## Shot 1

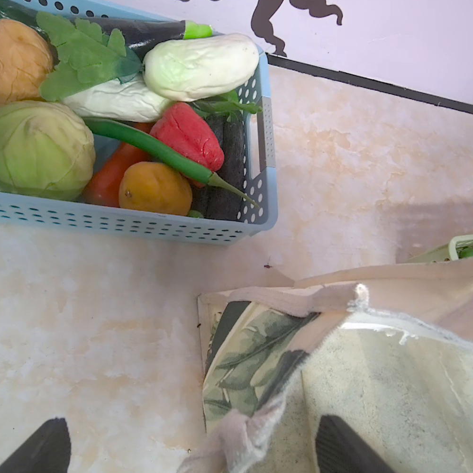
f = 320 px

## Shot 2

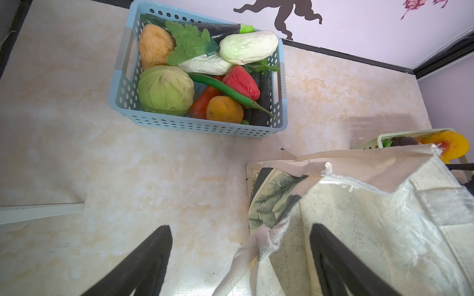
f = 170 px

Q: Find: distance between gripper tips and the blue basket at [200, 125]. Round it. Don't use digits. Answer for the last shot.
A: nine inches
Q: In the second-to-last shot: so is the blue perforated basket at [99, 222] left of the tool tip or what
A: yes
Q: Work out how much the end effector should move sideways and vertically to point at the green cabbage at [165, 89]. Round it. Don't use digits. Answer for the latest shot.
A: five inches to the left; one inch up
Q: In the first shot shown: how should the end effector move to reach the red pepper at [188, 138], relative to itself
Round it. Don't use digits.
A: zero inches to the right; two inches up; ten inches forward
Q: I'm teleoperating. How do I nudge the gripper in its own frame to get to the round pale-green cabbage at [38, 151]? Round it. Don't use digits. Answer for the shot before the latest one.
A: five inches to the left; two inches up; eight inches forward
